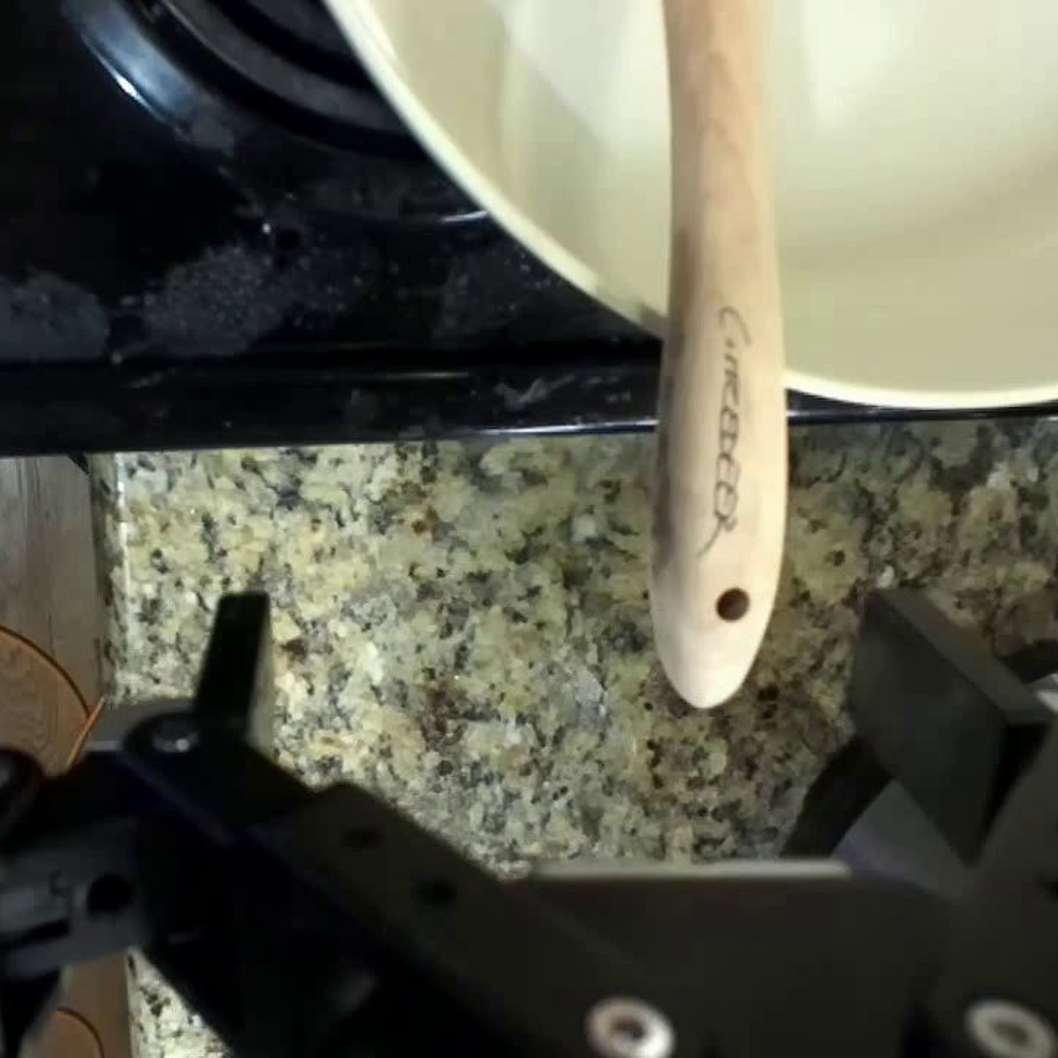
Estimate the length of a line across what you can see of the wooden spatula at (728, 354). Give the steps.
Physical size: about 2.0 cm
Edges: (664, 353), (786, 355)
Size in the image = sqrt((786 - 664)^2 + (355 - 353)^2) = 122 px
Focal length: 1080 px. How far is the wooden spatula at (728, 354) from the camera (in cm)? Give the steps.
Distance from the camera = focal length * physical size / size in the image = 1080 * 2.0 / 122 = 17.7 cm
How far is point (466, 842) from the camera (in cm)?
36.5
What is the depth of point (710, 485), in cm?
18.1
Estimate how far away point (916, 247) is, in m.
0.25
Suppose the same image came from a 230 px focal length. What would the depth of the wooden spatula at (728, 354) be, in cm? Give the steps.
Distance from the camera = focal length * physical size / size in the image = 230 * 2.0 / 122 = 3.8 cm
